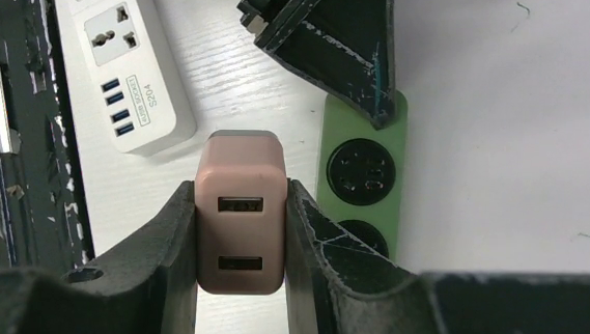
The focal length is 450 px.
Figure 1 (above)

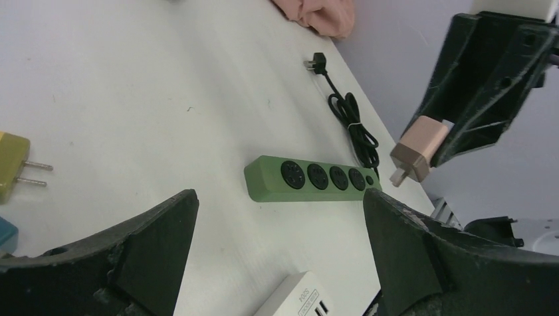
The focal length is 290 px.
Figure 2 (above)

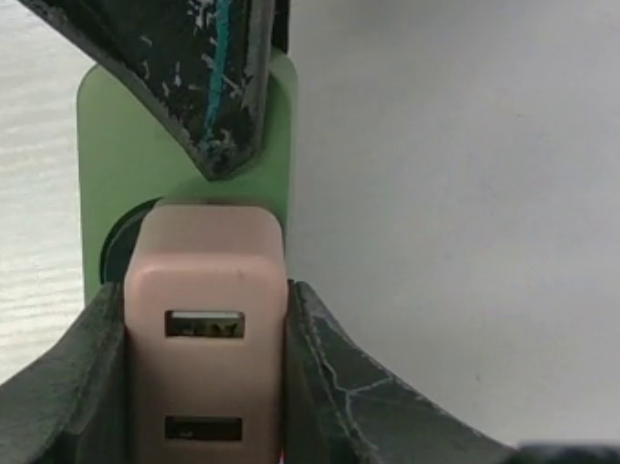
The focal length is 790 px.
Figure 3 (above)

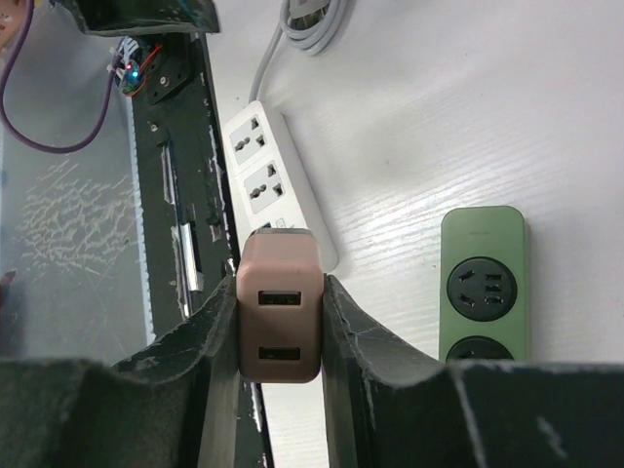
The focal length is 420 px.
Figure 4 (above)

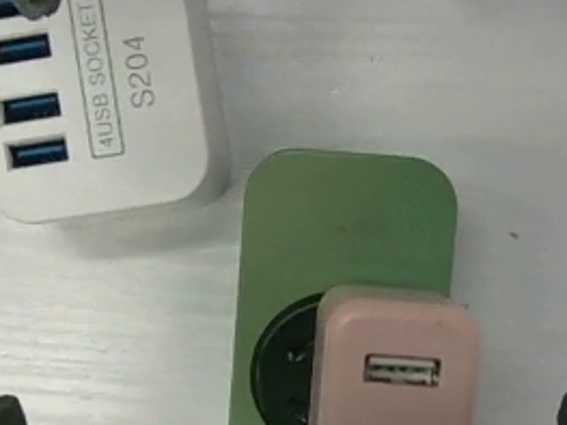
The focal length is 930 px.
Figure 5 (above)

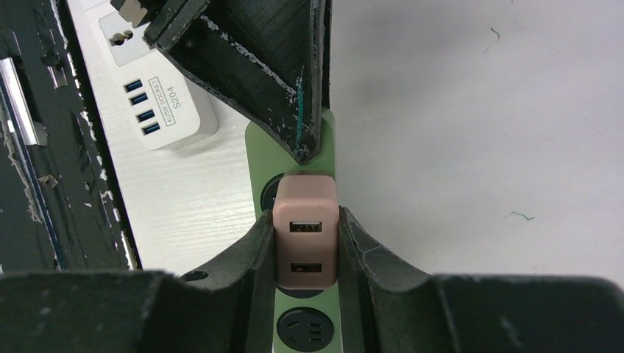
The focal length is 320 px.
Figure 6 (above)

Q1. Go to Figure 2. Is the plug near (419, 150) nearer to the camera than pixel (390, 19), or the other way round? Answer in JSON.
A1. {"answer": "plug near (419, 150)"}

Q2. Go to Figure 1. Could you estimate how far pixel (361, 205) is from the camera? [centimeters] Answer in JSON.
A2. {"answer_cm": 25.5}

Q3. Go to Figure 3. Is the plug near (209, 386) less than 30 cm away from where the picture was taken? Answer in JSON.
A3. {"answer": true}

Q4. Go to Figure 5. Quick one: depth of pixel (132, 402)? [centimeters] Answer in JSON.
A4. {"answer_cm": 22.9}

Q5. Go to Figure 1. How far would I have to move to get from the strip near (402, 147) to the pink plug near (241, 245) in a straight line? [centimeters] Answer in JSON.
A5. {"answer_cm": 15.3}

